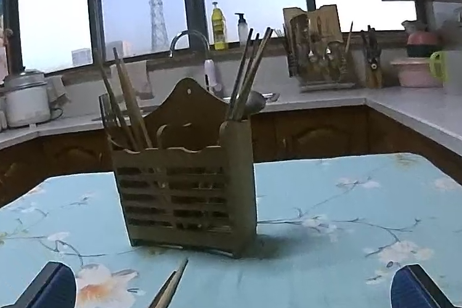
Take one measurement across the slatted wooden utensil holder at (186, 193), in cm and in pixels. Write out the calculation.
Real size ≈ 18.5 cm
Edges: (175, 87), (187, 247)
Size in pixels = sqrt((187 - 175)^2 + (247 - 87)^2) = 160 px
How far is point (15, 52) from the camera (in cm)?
225.7
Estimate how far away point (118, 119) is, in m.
0.422
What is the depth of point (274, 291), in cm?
31.0
